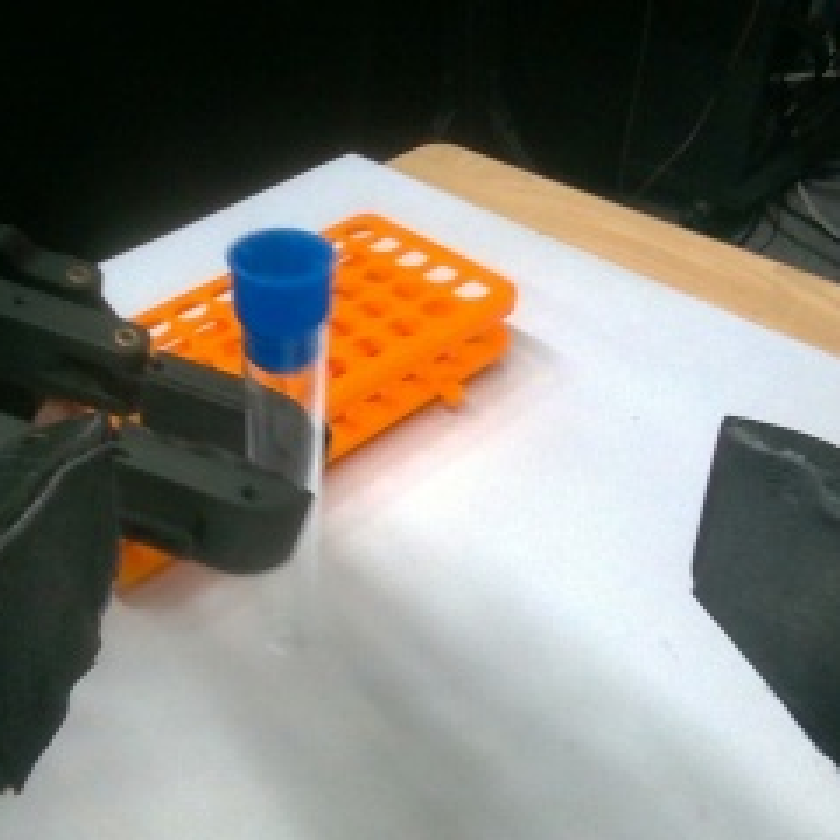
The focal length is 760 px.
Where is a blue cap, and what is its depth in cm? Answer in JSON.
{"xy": [285, 257], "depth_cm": 12.0}
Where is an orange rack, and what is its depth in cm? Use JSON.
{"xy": [421, 306], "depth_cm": 37.7}
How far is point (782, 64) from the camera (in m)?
1.511
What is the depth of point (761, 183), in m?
1.605
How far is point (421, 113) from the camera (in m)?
1.573
